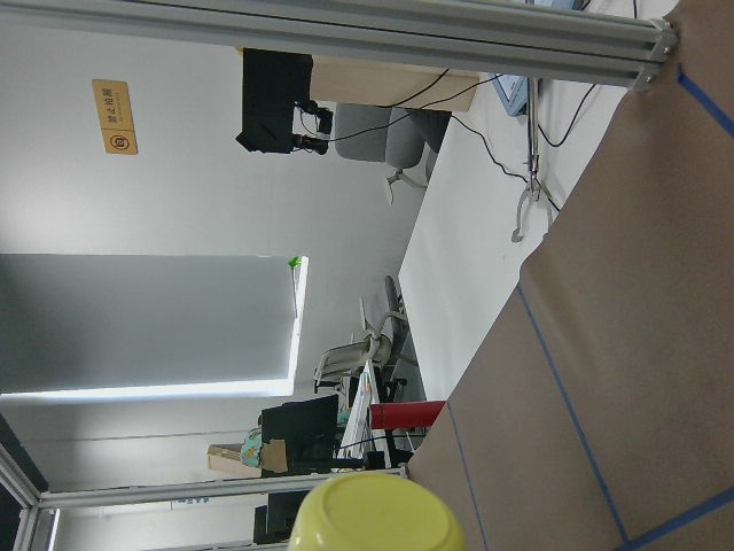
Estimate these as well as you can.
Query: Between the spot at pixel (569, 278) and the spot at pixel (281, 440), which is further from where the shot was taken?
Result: The spot at pixel (281, 440) lies farther out.
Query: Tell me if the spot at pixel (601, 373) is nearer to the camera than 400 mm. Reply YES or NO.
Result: NO
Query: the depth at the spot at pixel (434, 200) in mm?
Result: The camera is 1549 mm from the spot at pixel (434, 200).
